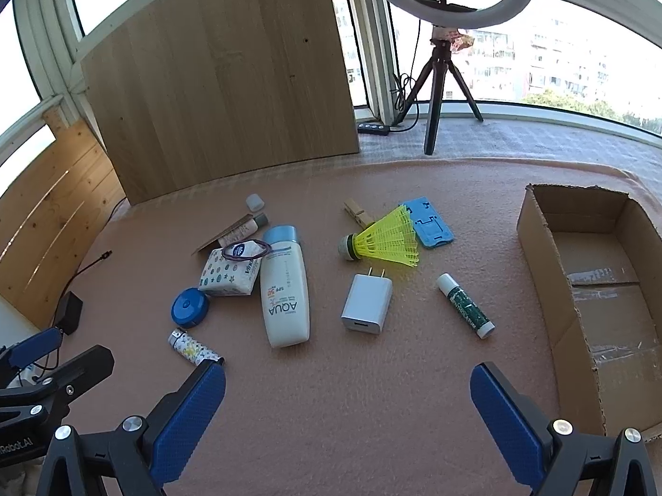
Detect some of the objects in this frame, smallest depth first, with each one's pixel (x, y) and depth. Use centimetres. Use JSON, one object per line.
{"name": "green glue stick", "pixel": [471, 312], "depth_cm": 23.0}
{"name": "white power adapter", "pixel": [367, 303], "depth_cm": 24.6}
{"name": "yellow shuttlecock", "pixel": [392, 238], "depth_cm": 25.8}
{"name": "white sunscreen bottle", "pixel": [284, 291], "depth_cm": 26.6}
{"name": "white tissue pack", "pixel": [221, 276], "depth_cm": 28.6}
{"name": "blue round cap", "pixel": [190, 307], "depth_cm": 29.2}
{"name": "blue plastic card", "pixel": [432, 231], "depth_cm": 30.5}
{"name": "blue round cap", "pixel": [281, 233], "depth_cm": 31.6}
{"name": "wooden clothespin", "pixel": [364, 220], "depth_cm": 32.5}
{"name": "black tripod", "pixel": [440, 61], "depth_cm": 34.4}

